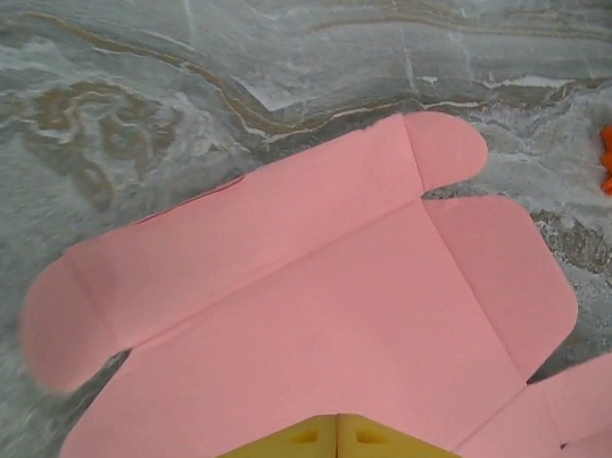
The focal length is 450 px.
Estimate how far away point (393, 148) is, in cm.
21.3
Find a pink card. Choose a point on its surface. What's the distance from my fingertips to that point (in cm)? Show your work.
Where the fingertips would meet: pixel (334, 441), depth ≈ 9.3 cm
Pink card: pixel (298, 292), depth ≈ 18.3 cm
Ahead = object depth − fingertip depth = 18.3 − 9.3 = 9.0 cm
Right of the fingertips ≈ -1.4 cm
Down from the fingertips ≈ -2.7 cm
Distance = √(ahead² + right² + down²) = √(9.0² + (-1.4)² + (-2.7)²) = 9.5 cm
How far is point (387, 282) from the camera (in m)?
0.199
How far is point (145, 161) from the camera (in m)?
0.170
